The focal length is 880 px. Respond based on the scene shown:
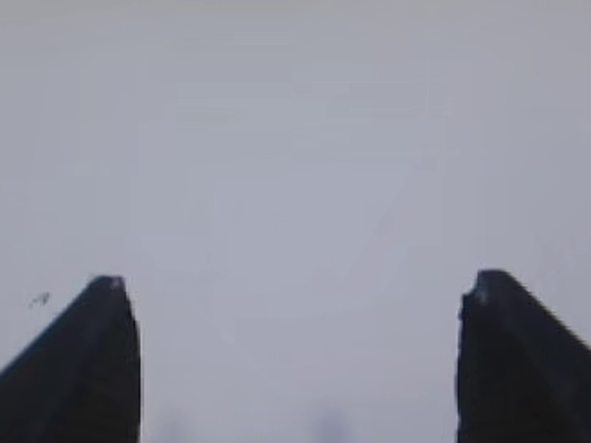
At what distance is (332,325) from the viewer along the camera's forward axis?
363 millimetres

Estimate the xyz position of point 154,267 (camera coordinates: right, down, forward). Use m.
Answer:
(-0.060, 0.019, 0.381)

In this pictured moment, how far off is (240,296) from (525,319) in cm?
27.5

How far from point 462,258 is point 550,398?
29.1 centimetres

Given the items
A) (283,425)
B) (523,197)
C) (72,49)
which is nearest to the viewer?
(283,425)

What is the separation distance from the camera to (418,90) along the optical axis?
16.62 inches

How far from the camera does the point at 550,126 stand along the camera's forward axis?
0.406 metres

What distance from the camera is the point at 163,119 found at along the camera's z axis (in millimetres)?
422

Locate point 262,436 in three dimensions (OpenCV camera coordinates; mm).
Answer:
(-12, 79, 343)

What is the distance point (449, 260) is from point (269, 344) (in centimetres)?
8.3

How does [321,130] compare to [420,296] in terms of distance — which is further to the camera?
[321,130]

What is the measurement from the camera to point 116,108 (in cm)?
42.8

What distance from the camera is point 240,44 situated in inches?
17.49

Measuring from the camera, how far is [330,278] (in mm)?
374

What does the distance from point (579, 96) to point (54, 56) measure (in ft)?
0.856

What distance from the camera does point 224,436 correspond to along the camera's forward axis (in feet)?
1.129

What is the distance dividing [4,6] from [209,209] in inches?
7.06

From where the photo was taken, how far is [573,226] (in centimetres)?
37.9

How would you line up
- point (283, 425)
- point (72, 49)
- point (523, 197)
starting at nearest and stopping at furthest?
point (283, 425) < point (523, 197) < point (72, 49)

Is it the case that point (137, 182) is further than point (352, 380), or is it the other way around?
point (137, 182)

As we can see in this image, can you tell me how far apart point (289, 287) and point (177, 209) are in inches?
2.51

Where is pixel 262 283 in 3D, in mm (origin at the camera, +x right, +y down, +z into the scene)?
(-14, 26, 375)

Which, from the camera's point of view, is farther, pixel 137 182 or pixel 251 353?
pixel 137 182
